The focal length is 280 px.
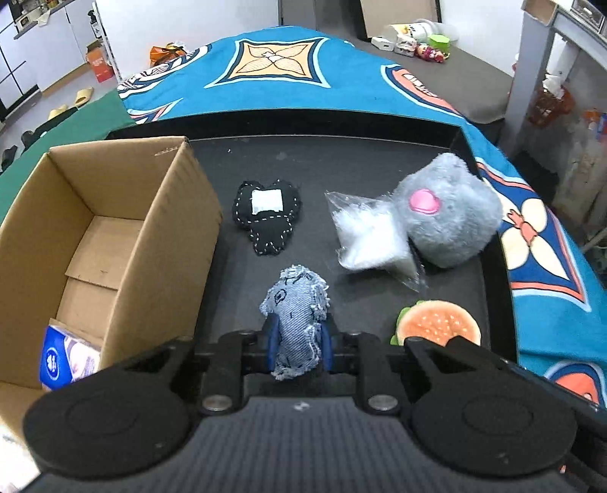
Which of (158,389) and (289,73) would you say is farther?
(289,73)

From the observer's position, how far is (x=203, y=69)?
1.251ft

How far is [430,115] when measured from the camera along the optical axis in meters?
0.302

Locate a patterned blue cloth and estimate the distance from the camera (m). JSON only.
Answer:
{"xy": [273, 87], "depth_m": 0.343}

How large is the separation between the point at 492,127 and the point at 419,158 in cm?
29.7

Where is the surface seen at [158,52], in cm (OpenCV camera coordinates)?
(-63.2, -89.5, 90.6)

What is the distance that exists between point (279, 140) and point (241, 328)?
192 millimetres

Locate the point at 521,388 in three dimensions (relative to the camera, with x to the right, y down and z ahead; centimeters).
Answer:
(6.1, 3.7, 5.2)

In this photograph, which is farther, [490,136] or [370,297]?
[490,136]

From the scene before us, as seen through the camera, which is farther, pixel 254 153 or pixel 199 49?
pixel 199 49

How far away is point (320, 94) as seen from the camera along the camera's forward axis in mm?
331

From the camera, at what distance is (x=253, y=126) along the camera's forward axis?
0.273m

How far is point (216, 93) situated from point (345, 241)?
0.310m

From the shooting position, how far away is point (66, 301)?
19.0 centimetres

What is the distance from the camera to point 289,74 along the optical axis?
0.359m

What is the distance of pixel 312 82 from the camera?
345mm

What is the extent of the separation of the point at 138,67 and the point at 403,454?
1571mm

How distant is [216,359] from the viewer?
80mm
